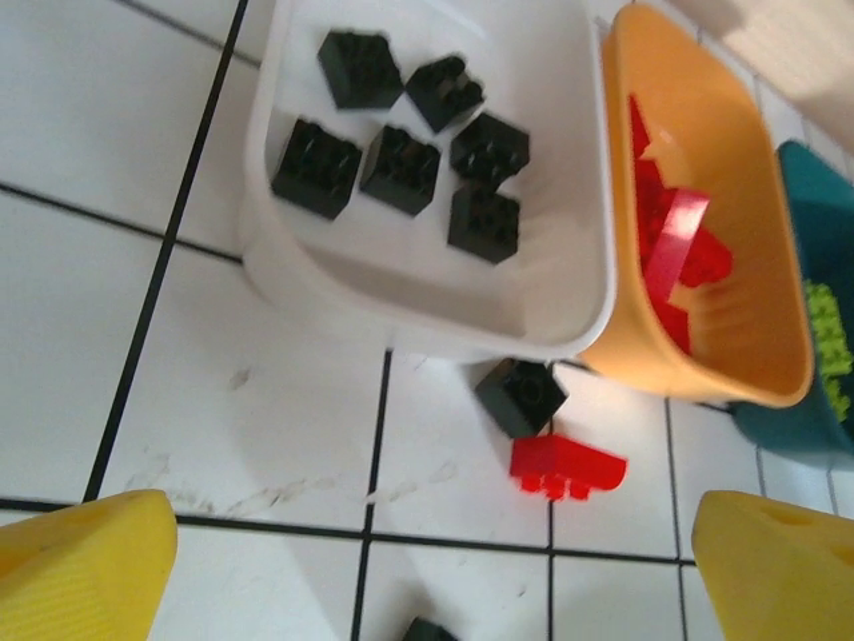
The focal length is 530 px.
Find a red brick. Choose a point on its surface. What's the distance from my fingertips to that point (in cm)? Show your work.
Where the fingertips would meet: pixel (432, 515), depth ≈ 9.4 cm
Red brick: pixel (566, 466), depth ≈ 23.6 cm
Forward = object depth - fingertip depth = 23.6 - 9.4 = 14.2 cm
Right of the fingertips ≈ 6.2 cm
Down from the fingertips ≈ 3.0 cm
Straight-line distance = √(forward² + right² + down²) = √(14.2² + 6.2² + 3.0²) = 15.8 cm
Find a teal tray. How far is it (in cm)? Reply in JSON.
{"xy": [799, 187], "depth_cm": 43.7}
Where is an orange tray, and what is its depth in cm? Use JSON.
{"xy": [747, 281], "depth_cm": 35.6}
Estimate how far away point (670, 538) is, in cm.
30.4
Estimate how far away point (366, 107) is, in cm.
26.4
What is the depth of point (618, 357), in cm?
27.4
